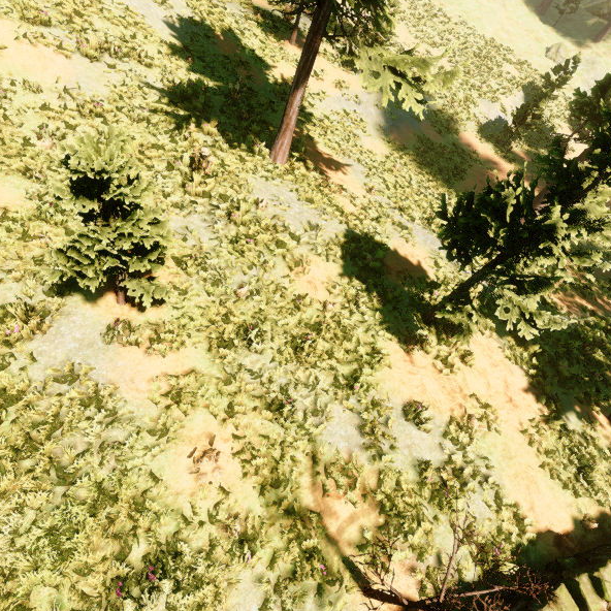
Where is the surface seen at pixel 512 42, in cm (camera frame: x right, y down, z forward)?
(1835, -2327, 2921)

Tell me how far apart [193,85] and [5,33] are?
4.91 m

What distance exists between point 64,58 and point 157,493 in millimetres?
11673

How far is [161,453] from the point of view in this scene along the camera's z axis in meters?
5.59

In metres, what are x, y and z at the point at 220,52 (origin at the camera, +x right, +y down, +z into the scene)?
(-3.53, -10.50, 13.81)

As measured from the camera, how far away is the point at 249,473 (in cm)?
585

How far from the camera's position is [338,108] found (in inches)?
659

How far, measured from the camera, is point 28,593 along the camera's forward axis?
4.24m

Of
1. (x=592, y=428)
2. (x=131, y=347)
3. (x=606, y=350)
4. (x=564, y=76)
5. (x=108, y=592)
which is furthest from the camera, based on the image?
(x=564, y=76)

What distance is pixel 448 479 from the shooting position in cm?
660

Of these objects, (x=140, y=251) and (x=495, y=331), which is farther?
(x=495, y=331)

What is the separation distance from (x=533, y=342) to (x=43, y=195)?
542 inches

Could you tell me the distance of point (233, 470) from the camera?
5810 millimetres

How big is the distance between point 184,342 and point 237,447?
7.72 feet

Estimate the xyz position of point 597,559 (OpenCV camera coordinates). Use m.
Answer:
(5.34, 4.66, 5.95)

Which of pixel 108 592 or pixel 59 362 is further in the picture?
pixel 59 362

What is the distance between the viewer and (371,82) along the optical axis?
8871mm

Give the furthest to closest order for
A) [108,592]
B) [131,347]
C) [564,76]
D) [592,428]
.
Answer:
1. [564,76]
2. [592,428]
3. [131,347]
4. [108,592]

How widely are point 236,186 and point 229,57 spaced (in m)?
8.15

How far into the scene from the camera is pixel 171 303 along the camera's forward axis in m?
7.15

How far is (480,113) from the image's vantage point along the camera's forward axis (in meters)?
23.4

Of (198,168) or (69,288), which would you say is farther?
(198,168)

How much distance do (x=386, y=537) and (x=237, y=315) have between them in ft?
17.0
